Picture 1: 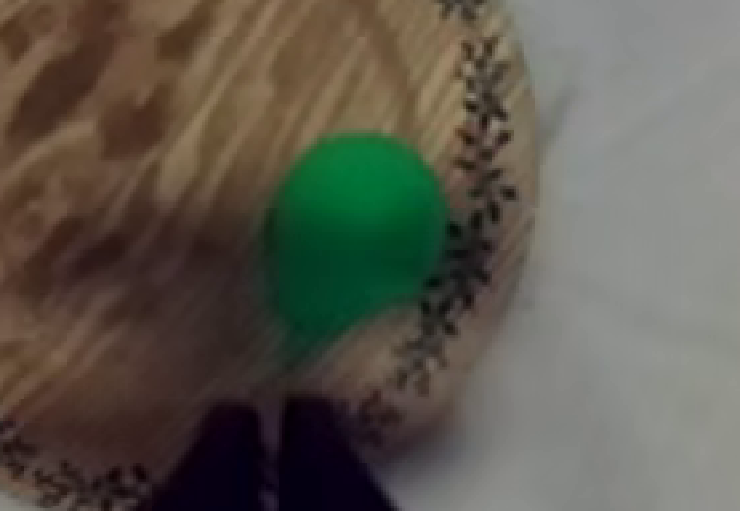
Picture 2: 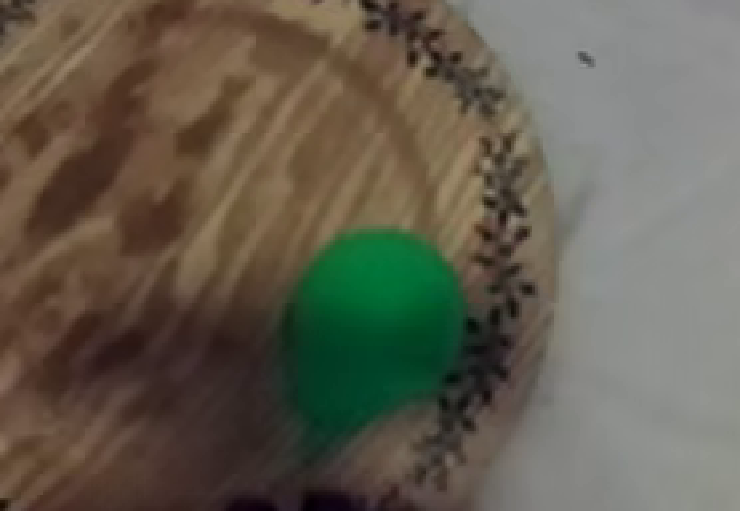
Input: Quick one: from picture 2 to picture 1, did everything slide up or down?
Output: up
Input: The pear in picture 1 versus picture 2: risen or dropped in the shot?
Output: risen
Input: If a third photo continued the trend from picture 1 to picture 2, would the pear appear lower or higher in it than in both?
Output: lower
